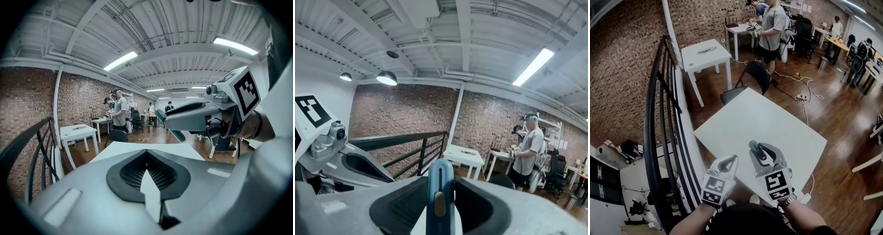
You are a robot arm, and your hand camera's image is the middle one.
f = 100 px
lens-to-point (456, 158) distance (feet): 4
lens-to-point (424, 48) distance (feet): 7
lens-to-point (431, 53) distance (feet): 7
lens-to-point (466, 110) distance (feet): 9
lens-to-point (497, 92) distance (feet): 9
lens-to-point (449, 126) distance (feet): 9
